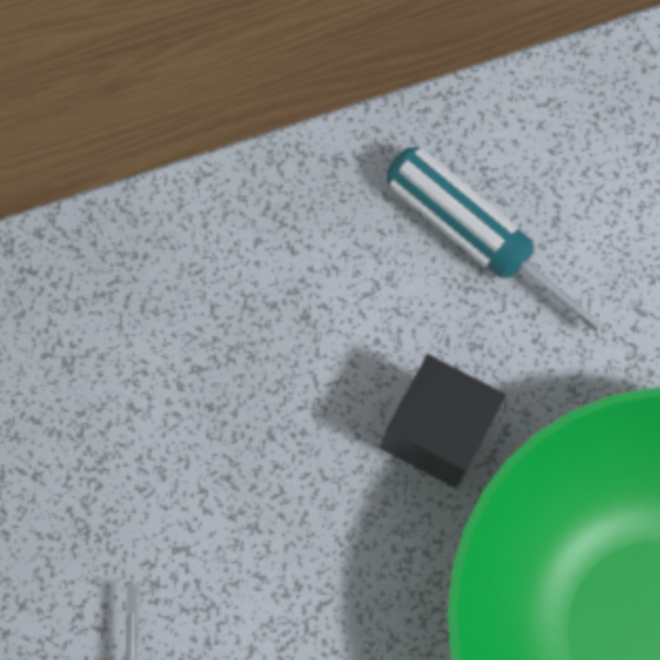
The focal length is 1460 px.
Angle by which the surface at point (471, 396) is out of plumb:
90°
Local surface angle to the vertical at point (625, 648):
90°
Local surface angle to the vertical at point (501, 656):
46°
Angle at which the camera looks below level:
72°
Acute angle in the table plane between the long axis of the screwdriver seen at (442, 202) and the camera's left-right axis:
42°
